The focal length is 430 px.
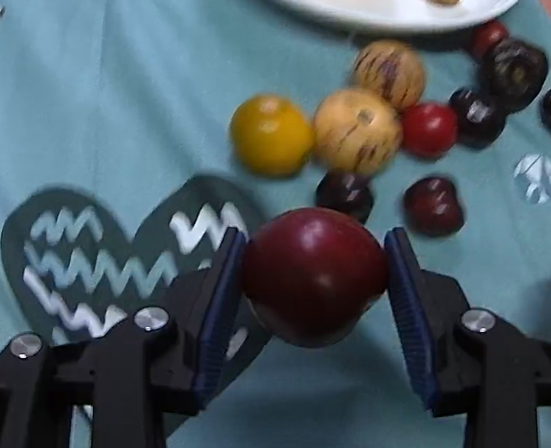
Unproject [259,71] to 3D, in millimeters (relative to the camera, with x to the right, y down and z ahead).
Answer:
(-10, -87, 239)

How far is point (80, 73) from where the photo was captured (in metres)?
0.23

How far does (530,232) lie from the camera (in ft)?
0.70

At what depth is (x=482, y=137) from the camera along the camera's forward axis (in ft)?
0.71

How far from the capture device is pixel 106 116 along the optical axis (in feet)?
0.73

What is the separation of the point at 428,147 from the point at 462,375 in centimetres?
16.0

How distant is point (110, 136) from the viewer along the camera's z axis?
218mm

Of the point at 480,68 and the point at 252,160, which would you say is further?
the point at 480,68

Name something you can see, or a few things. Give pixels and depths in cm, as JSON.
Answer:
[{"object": "red tomato-like fruit", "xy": [428, 129], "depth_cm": 20.7}, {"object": "large dark red fruit", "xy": [313, 279], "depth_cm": 10.6}, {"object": "yellow fruit", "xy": [271, 134], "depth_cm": 19.2}, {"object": "round tabletop", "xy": [102, 75], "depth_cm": 23.0}]

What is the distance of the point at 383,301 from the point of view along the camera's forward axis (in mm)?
197

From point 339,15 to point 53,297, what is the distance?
20.9 centimetres

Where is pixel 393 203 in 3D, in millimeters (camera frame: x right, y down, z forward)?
(60, -10, 216)

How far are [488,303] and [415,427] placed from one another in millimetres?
72

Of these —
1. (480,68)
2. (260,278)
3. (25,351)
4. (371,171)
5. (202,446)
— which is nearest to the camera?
(25,351)

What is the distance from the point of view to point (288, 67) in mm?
240

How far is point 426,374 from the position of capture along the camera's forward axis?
0.08 metres

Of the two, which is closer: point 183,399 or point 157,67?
point 183,399

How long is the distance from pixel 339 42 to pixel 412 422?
0.22 metres
